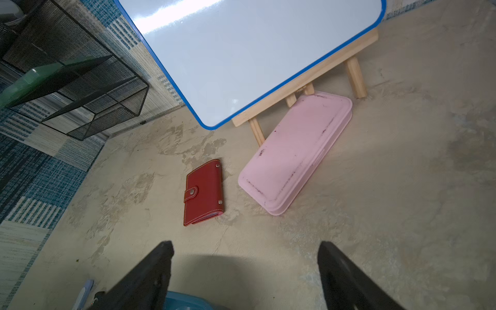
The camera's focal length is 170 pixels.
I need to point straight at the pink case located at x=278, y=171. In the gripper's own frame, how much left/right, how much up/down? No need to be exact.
5 centimeters right and 5 centimeters down
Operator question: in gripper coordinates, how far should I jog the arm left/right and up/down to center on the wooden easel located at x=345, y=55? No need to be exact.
13 centimeters right and 9 centimeters up
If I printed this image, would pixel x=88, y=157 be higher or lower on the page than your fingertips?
higher
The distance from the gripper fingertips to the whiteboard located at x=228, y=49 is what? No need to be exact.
24 centimeters
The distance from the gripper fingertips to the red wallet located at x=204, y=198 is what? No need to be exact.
23 centimeters
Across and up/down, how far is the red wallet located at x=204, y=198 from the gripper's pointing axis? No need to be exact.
8 centimeters left and 12 centimeters down
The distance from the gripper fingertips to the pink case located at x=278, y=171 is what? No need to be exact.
17 centimeters
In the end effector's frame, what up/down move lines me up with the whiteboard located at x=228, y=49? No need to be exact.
10 centimeters up
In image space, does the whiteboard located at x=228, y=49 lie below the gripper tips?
no
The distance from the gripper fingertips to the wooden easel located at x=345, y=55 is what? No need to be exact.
26 centimeters
